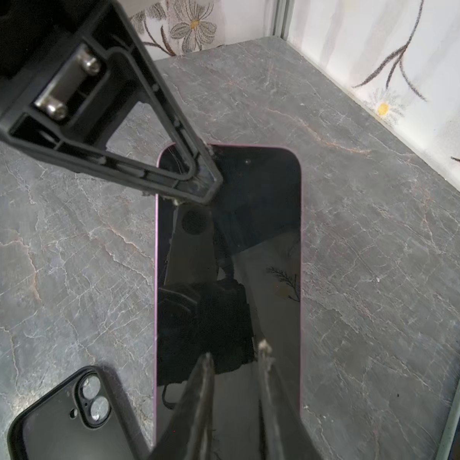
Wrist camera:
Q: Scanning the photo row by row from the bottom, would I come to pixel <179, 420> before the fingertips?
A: Yes
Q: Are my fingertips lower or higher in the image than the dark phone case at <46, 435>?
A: Higher
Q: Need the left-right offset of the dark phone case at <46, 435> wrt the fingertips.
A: Left: 14.7 cm
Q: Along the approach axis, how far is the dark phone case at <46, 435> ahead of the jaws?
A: 5.2 cm
